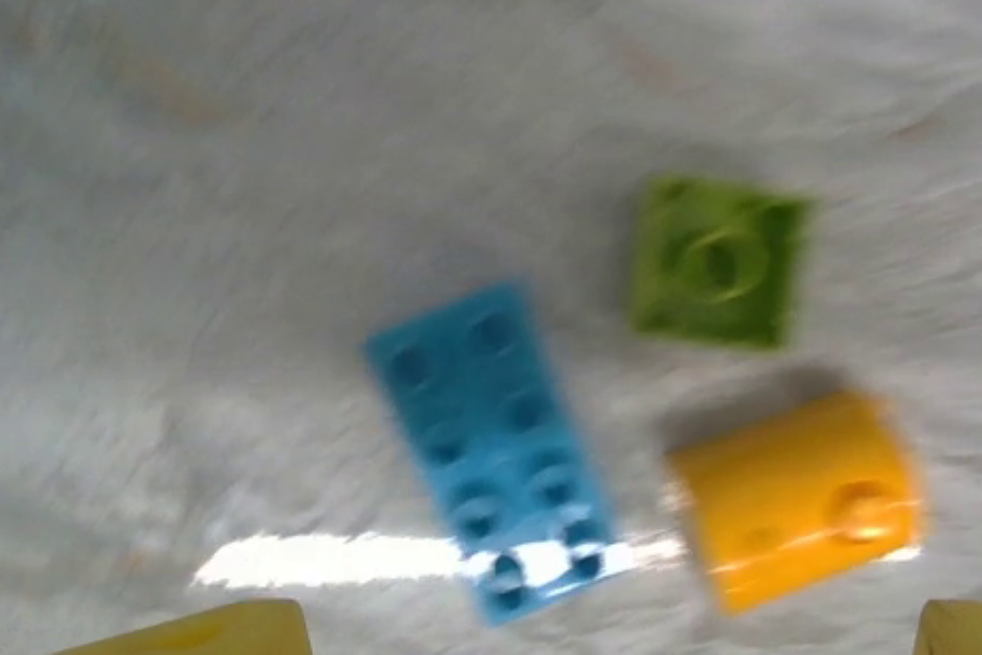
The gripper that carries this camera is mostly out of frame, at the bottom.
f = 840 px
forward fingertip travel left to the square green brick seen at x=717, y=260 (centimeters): 8.4
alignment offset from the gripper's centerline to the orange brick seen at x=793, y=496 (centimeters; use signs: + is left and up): -3.6, -2.7
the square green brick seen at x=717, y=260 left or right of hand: right
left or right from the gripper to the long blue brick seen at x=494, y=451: left
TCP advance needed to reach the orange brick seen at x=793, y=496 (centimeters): 6.4
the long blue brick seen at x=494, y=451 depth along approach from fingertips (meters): 0.066
